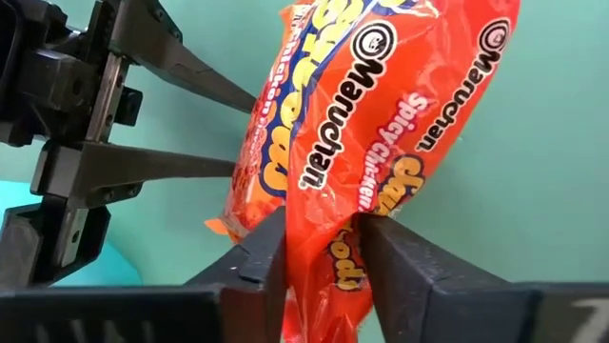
<question>please estimate depth for point column 413, row 185</question>
<answer>9.0 cm.</answer>
<question>Point column 515, row 239 — depth?</question>
<answer>12.4 cm.</answer>
<question>What's the distance from my viewpoint to point column 116, row 93?</question>
<answer>14.0 cm.</answer>
